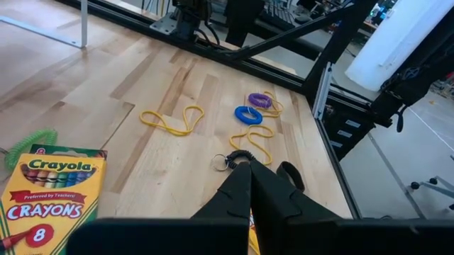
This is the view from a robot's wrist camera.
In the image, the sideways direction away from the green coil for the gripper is right.
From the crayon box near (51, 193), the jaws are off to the right as seen in the photo.
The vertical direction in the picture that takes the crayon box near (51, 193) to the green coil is up.
